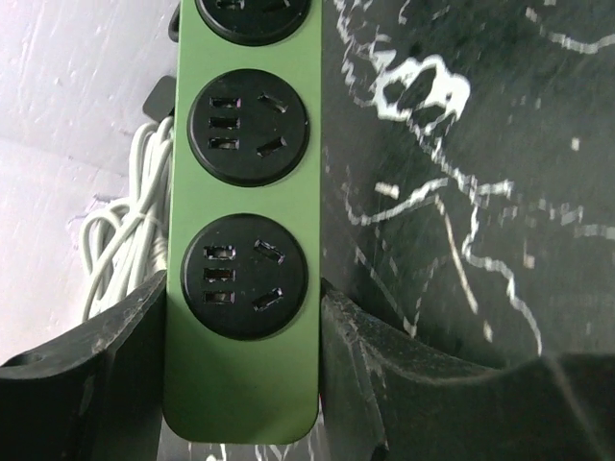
Q1. A scanner reads this picture one horizontal line at a time, beginning with the bottom line. Which of the green socket strip or the plug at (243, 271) does it reach first?
[A] the plug
[B] the green socket strip
A1. B

Q2. If a horizontal line swept up the image from its bottom edge, which would it touch first, the green socket strip or the plug?
[A] the plug
[B] the green socket strip
A2. B

